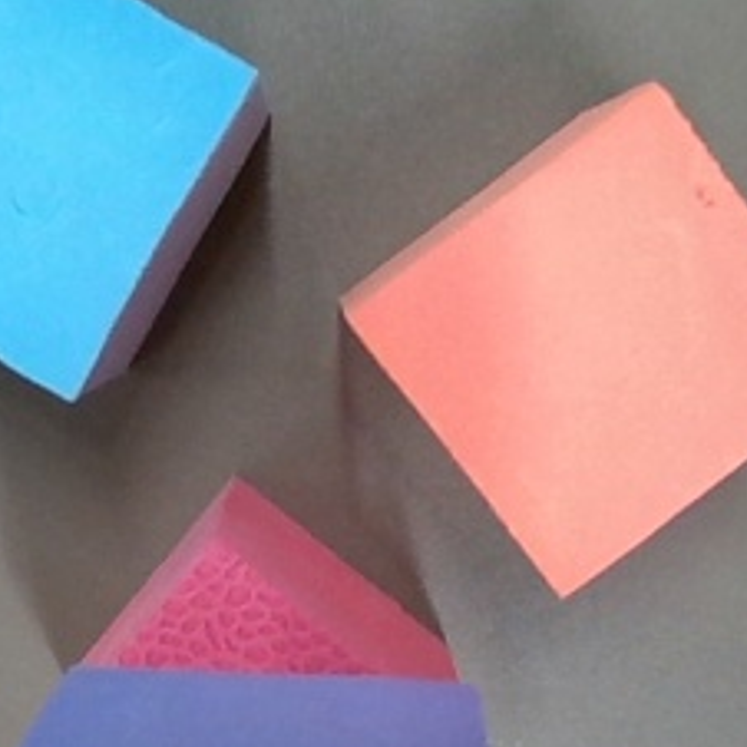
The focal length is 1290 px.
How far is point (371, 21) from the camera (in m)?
0.256
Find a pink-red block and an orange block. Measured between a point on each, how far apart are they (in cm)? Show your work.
Pink-red block: at (249, 596), depth ≈ 21.3 cm
Orange block: at (599, 332), depth ≈ 20.7 cm
Difference across the image ≈ 7.1 cm
Depth difference = 21.3 − 20.7 = 0.6 cm
Total distance = √(difference across the image² + depth difference²) = √(7.1² + 0.6²) = 7.1 cm
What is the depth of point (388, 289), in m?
0.206
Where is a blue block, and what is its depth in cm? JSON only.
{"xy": [21, 143], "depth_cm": 20.2}
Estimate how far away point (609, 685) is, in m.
0.280
